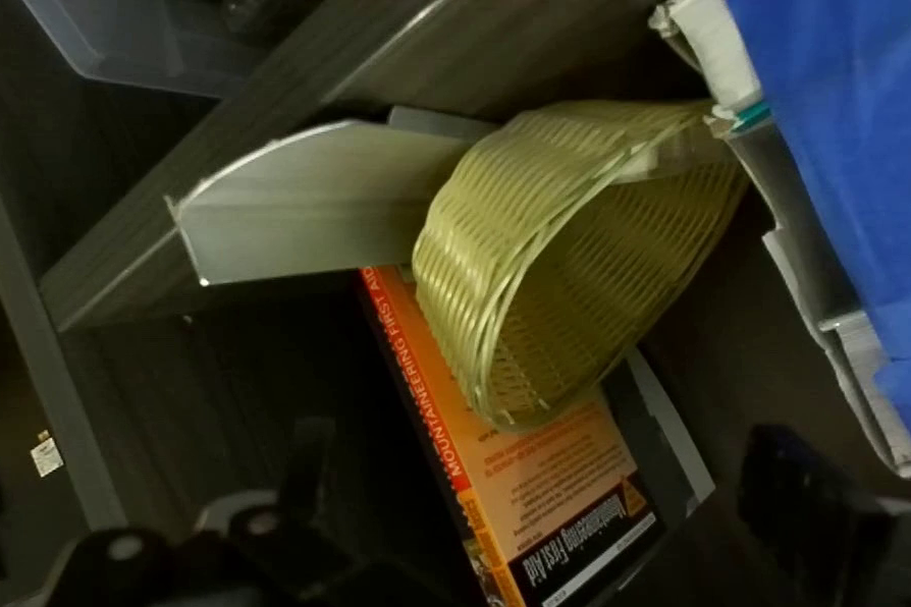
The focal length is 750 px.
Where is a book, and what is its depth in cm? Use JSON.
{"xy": [549, 495], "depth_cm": 37.3}
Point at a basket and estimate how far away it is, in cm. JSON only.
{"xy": [586, 189], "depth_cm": 24.7}
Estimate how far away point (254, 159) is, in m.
0.229
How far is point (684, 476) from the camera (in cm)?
50.2
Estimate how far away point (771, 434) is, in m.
0.151
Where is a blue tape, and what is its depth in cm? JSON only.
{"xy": [866, 93], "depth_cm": 22.8}
